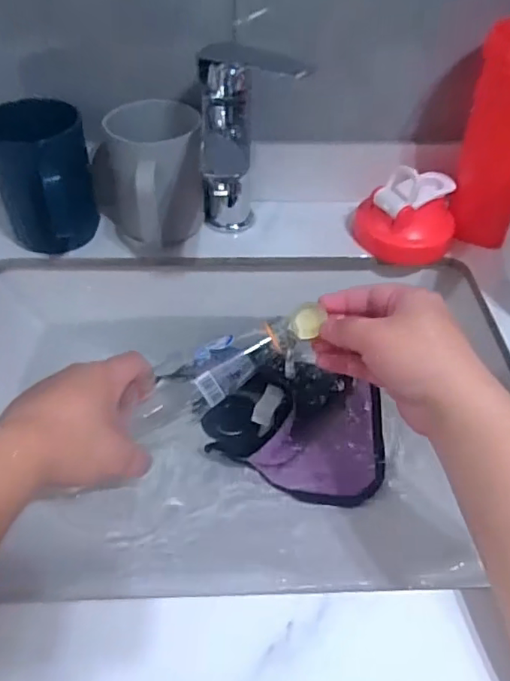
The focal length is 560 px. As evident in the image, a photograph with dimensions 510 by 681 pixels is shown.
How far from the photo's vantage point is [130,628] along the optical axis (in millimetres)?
295

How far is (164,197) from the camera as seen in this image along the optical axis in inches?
19.07

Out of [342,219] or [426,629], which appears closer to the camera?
[426,629]

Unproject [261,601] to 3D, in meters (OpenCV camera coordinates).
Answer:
(0.004, 0.144, 0.308)

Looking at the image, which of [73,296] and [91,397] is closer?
[91,397]

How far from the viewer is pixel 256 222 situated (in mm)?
557

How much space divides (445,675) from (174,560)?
0.206m

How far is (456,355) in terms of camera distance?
1.090 ft

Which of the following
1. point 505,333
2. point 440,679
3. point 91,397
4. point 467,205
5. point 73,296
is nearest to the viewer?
point 440,679

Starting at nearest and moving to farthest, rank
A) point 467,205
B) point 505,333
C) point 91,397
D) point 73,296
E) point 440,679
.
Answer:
point 440,679, point 91,397, point 505,333, point 467,205, point 73,296

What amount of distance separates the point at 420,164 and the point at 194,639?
18.51 inches

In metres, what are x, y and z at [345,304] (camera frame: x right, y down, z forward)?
(0.068, -0.027, 0.419)

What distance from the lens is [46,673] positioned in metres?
0.283

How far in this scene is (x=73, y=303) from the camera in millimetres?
580

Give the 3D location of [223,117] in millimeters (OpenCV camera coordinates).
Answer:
(-26, -184, 463)

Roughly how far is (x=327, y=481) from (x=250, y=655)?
0.645ft

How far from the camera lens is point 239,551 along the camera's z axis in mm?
429

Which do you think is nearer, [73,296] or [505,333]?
[505,333]

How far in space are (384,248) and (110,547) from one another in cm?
34.4

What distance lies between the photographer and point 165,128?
0.503 metres

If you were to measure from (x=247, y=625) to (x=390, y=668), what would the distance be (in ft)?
0.251

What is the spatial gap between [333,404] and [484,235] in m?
0.212

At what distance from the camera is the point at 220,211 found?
53.6cm
